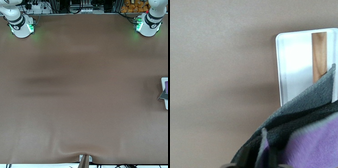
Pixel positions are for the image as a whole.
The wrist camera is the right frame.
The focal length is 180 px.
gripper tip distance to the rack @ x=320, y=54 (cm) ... 12.2
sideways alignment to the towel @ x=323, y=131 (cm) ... right 6.0
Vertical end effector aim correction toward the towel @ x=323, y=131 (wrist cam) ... up
